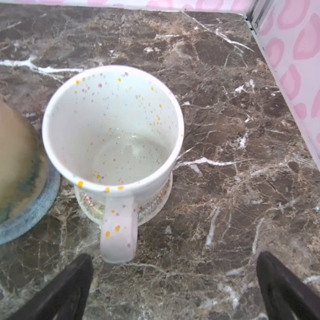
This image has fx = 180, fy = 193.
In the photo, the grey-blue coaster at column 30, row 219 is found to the left of the gripper.
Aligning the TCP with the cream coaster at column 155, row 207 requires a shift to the left.
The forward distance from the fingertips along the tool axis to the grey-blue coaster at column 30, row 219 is 0.07 metres.
